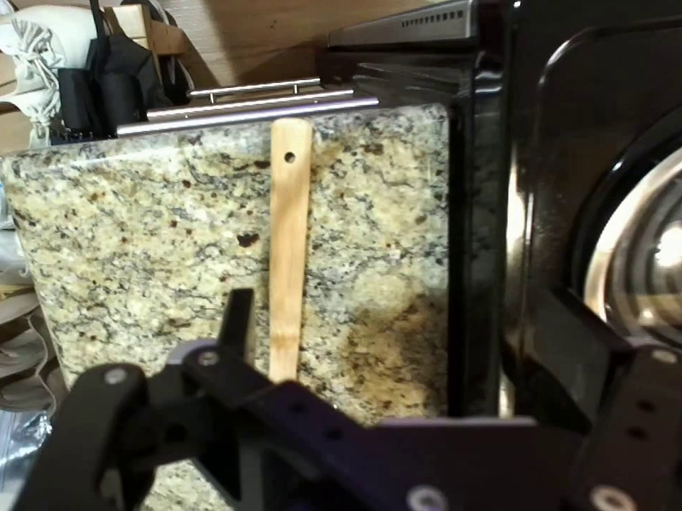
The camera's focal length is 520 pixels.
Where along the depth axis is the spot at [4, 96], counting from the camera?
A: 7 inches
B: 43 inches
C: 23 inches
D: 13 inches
C
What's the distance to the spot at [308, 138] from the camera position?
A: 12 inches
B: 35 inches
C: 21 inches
A
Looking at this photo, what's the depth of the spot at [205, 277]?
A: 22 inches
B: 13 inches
B
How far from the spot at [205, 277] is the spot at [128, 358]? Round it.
3 inches
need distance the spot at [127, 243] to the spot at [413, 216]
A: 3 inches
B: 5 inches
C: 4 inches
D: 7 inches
D
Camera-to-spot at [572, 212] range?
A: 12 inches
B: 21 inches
A
